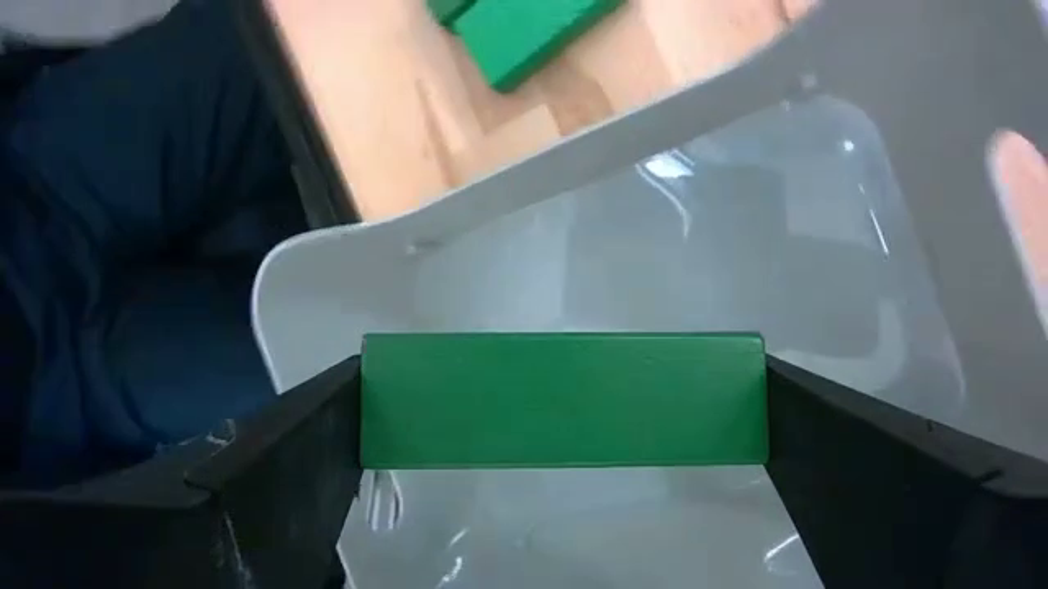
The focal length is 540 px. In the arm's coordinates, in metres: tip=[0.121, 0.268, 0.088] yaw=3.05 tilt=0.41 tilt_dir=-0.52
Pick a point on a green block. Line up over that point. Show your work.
Green block: pixel (562, 401)
Spot straight below the gripper: (572, 381)
Offset right in the image ≈ 0.000 m
Offset up in the image ≈ -0.001 m
Image right, in the arm's axes = (cos(yaw), sin(yaw)) = (cos(3.05), sin(3.05)) = (-0.996, 0.091)
Image up, in the arm's axes = (-sin(yaw), cos(yaw)) = (-0.091, -0.996)
Move = offset right · image right + offset up · image up = 0.000 · (-0.996, 0.091) + (-0.001) · (-0.091, -0.996) = (0.000, 0.001) m
Goal = tip + move = (0.121, 0.268) + (0.000, 0.001) = (0.121, 0.269) m
Distance to move = √(0.000² + 0.001²) = 0.001 m
Lined up already (within 0.02 m)? 0.001 < 0.02, so yes
